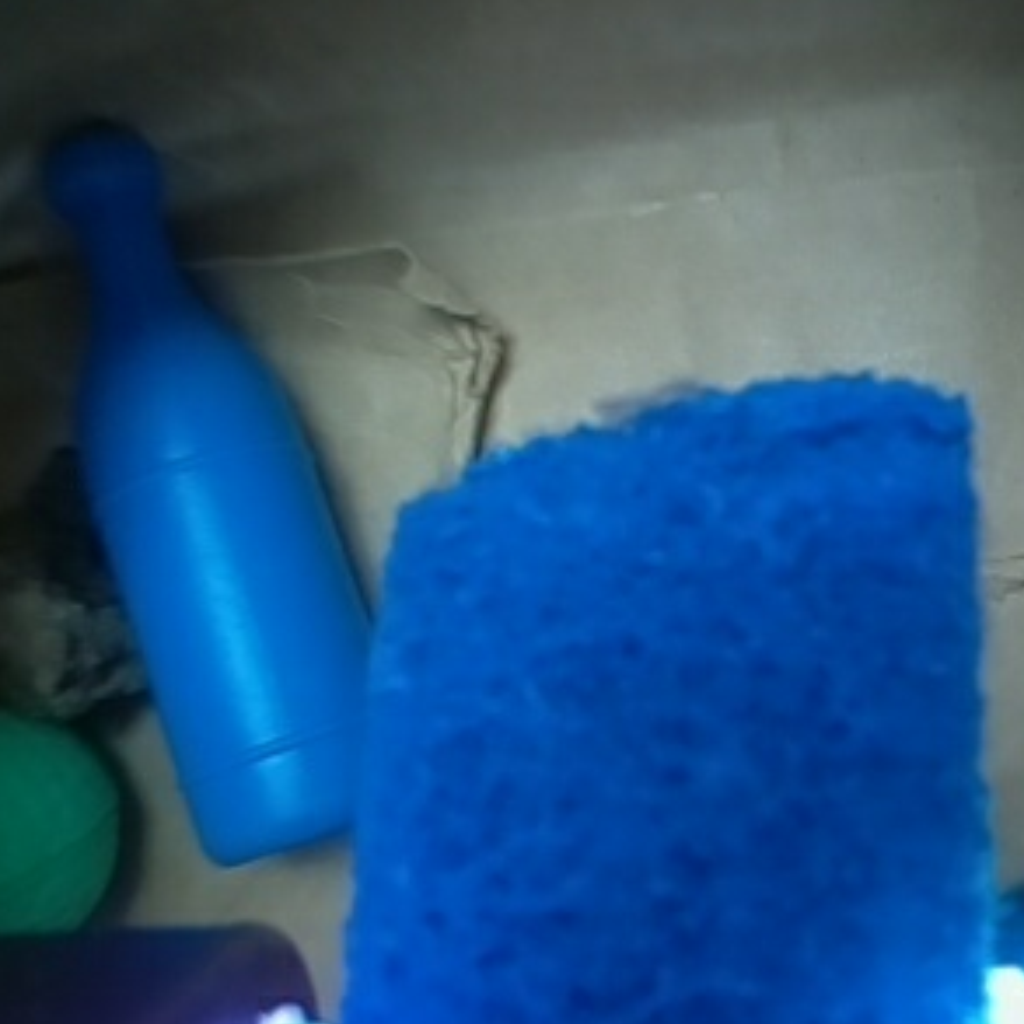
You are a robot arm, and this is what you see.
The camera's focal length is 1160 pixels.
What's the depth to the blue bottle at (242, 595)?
15.6 cm
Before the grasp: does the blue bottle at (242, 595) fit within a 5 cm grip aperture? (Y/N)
Y
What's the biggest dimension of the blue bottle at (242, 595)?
10.8 cm
